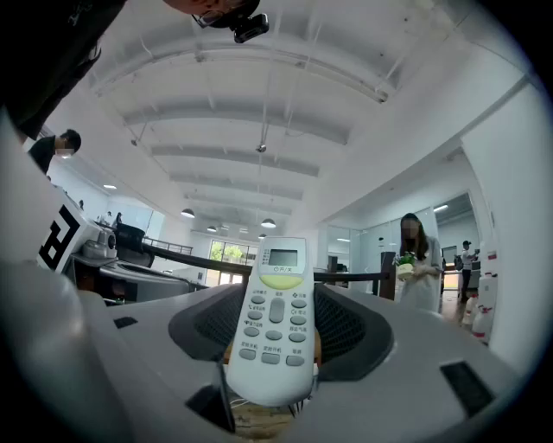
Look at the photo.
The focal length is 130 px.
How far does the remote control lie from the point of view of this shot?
Around 0.08 m
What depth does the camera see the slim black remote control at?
I'd need a view that shows the slim black remote control, and this one doesn't.
